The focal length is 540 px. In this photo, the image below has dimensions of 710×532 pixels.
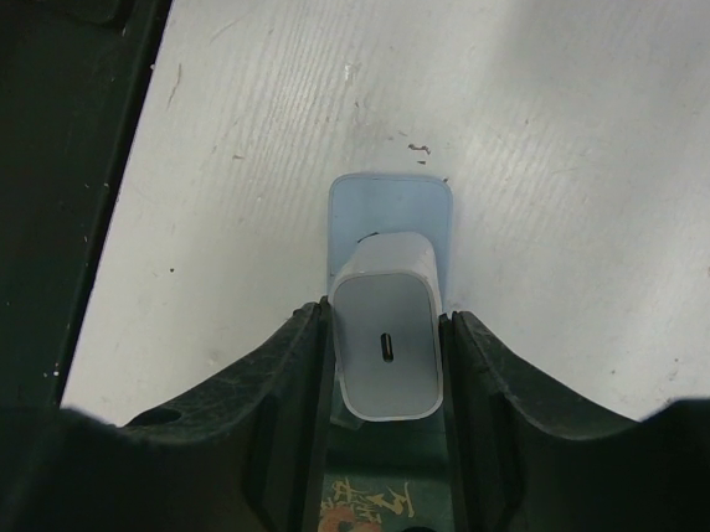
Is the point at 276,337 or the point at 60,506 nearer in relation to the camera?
the point at 60,506

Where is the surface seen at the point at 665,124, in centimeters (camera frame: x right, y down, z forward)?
(12.0, -5.4, 19.6)

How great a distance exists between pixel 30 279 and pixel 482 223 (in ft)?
0.635

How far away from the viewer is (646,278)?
0.211 meters

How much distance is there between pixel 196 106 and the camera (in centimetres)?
21.6

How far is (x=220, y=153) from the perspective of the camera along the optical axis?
0.220m

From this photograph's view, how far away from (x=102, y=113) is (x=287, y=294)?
0.338ft

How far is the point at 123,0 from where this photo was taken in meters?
0.207

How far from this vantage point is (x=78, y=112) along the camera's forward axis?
221 mm

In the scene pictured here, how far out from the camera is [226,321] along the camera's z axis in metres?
0.236

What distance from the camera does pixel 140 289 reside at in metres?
0.237

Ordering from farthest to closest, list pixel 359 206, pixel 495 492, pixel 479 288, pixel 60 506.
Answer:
pixel 479 288 > pixel 359 206 > pixel 495 492 > pixel 60 506

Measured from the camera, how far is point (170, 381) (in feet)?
0.808

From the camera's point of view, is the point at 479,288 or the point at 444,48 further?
the point at 479,288

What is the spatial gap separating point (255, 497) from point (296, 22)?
0.587 ft

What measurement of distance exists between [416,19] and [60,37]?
0.138 metres

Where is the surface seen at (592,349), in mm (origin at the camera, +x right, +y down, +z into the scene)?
(101, 35, 220)

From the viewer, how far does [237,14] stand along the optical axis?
8.11 inches

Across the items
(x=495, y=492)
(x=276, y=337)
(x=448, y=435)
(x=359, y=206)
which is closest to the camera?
(x=495, y=492)

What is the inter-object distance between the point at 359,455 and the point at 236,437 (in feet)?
0.299

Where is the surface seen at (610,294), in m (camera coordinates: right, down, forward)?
(0.105, 0.012, 0.214)

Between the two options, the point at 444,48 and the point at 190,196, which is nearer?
the point at 444,48

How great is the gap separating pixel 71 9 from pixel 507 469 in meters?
0.224
